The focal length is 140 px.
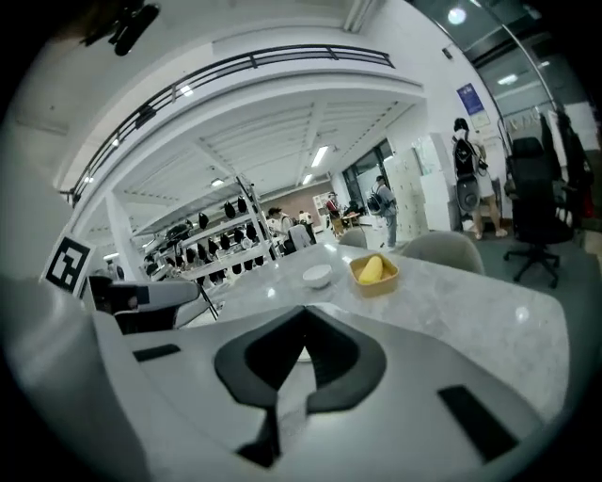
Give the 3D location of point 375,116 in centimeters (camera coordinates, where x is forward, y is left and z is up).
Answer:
(244.1, -156.4, 272.6)

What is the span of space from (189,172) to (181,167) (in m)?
0.31

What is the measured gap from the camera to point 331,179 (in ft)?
16.60

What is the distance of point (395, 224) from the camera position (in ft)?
8.48

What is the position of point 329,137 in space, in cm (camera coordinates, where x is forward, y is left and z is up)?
(309.6, -57.4, 246.2)

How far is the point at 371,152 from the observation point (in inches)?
152.22

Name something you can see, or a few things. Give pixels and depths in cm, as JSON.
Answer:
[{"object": "yellow tray", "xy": [375, 274], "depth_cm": 33.8}]

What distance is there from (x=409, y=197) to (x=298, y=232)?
7.816ft

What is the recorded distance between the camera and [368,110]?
220.6 cm

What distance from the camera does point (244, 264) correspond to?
205.4 centimetres

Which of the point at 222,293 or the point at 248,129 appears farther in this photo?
the point at 248,129

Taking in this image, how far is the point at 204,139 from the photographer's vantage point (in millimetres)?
1648

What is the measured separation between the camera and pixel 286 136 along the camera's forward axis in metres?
2.50

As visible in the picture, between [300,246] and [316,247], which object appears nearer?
[316,247]

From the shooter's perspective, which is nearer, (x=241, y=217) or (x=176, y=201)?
(x=241, y=217)

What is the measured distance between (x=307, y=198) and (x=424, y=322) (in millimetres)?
5120

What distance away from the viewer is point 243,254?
1669 mm

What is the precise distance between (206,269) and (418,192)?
3622 millimetres
